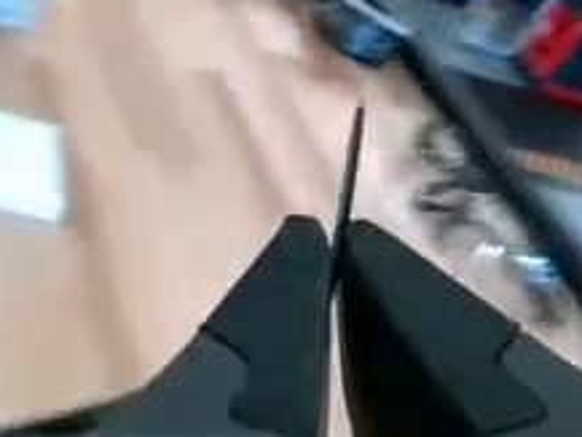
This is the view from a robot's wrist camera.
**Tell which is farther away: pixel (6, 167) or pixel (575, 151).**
pixel (575, 151)

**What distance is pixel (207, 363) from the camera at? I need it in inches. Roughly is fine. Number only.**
3

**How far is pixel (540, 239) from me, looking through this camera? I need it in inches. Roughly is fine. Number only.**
21

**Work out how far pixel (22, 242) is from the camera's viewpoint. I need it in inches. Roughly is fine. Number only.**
13

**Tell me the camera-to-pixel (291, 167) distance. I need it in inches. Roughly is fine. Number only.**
18

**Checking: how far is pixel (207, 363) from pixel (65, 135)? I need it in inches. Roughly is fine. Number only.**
13

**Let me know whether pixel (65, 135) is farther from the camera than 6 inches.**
Yes

